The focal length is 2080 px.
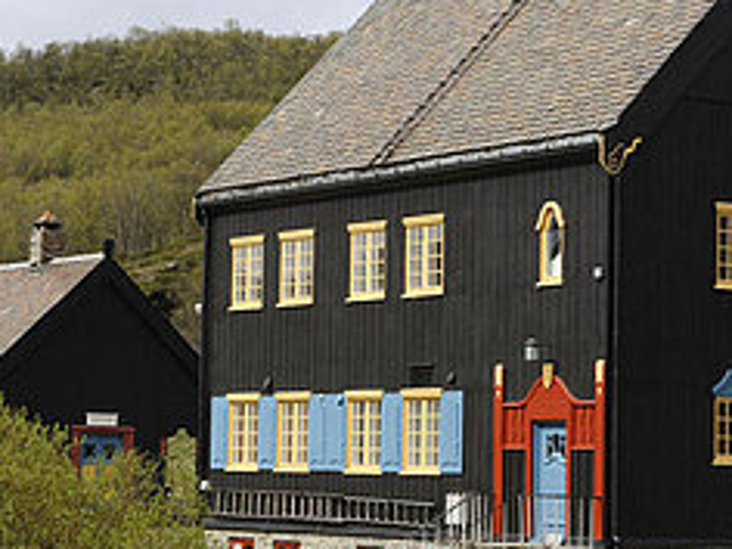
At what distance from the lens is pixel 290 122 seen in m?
37.3

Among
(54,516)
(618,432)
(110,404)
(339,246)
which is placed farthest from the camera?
(110,404)

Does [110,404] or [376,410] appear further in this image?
[110,404]

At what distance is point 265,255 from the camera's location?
36153 millimetres

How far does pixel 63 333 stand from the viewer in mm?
41835

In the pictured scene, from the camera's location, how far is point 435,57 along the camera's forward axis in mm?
35614

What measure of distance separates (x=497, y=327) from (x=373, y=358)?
3.02 metres

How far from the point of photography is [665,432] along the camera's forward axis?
2976 centimetres

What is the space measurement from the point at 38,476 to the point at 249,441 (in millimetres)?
23208

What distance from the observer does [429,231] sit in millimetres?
32800

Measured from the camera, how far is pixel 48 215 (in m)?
44.9

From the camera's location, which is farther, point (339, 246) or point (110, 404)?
point (110, 404)

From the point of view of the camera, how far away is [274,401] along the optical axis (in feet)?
117

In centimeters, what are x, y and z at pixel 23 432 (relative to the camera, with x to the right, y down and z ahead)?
(-223, 103, 1342)

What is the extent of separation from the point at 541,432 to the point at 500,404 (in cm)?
87

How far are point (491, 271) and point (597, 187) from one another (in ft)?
8.58

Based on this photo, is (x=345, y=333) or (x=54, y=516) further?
(x=345, y=333)

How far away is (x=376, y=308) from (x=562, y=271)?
439cm

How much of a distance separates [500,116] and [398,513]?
21.0 ft

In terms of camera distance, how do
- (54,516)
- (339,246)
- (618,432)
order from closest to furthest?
1. (54,516)
2. (618,432)
3. (339,246)

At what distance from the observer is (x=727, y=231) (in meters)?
30.8

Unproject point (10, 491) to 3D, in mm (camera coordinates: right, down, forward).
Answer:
(-2205, 1350, 12813)

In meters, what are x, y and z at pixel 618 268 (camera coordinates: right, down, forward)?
(3.52, -0.09, 29.38)
